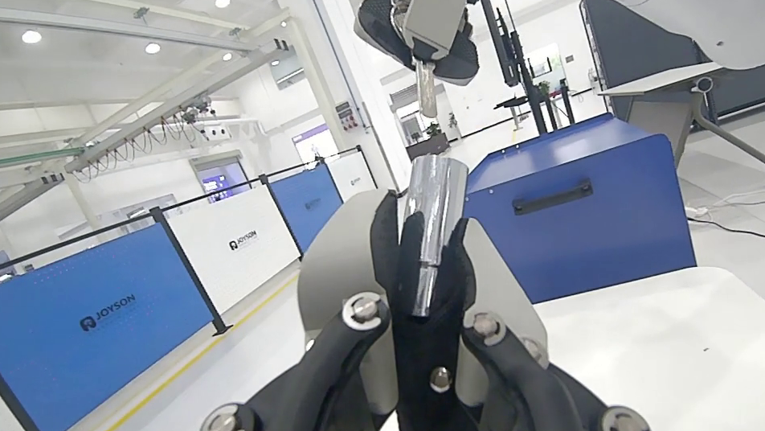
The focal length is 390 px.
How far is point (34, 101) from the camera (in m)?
4.476
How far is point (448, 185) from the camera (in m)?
0.123
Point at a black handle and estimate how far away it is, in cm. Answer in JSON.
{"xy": [525, 206], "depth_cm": 70.0}
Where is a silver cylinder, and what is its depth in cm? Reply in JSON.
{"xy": [439, 179], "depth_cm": 12.4}
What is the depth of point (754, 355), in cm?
40.3
